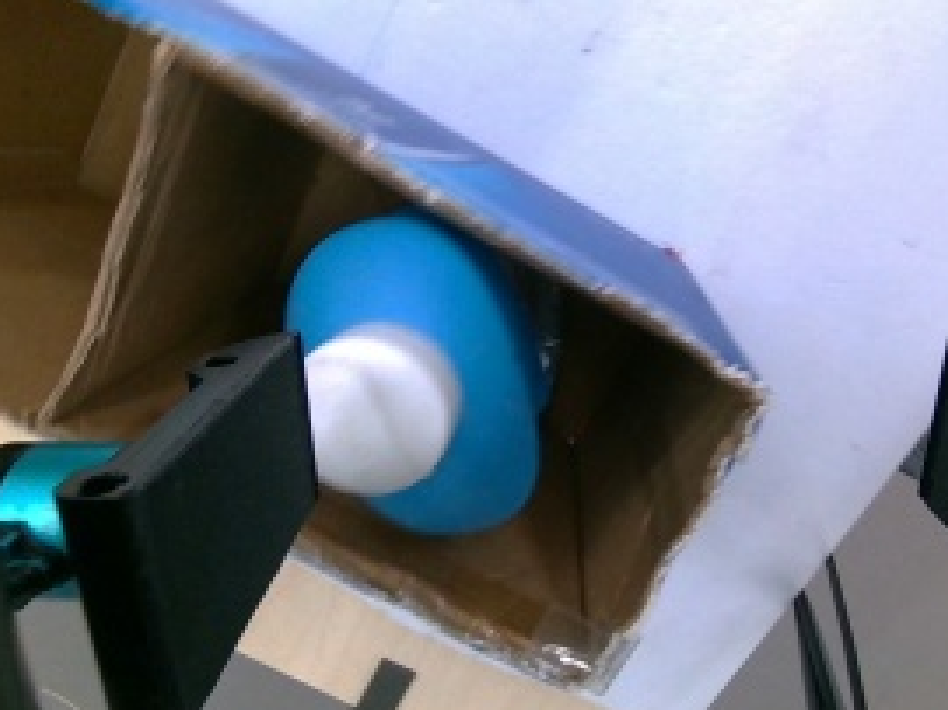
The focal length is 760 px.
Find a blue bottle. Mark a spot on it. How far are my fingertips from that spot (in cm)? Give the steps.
Where the fingertips would meet: at (617, 407), depth ~ 11.4 cm
Blue bottle: at (435, 372), depth ~ 14.8 cm
Forward = object depth - fingertip depth = 14.8 - 11.4 = 3.4 cm
Right of the fingertips ~ -3.2 cm
Down from the fingertips ~ -0.4 cm
Distance = sqrt(forward**2 + right**2 + down**2) = sqrt(3.4**2 + (-3.2)**2 + (-0.4)**2) = 4.7 cm
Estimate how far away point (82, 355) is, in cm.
17.1
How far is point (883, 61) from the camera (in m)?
0.306
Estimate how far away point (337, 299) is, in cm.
16.4
